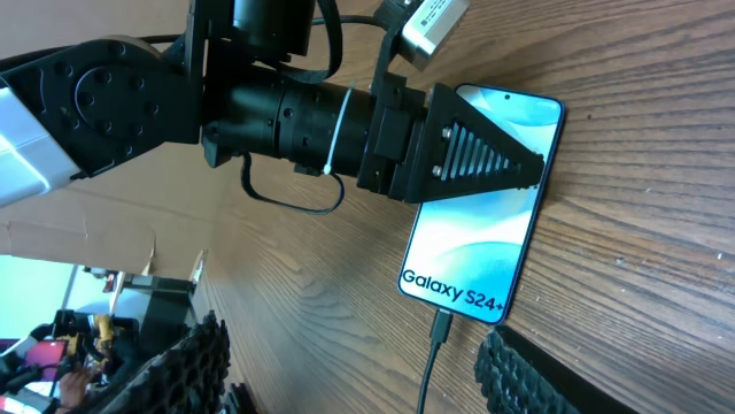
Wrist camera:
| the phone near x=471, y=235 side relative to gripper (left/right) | Right |
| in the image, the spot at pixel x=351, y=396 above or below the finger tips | Below |
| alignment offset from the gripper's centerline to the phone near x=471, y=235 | 7.5cm right and 5.8cm down |
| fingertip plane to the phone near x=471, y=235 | 16.2cm |
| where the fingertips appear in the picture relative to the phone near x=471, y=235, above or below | Below |
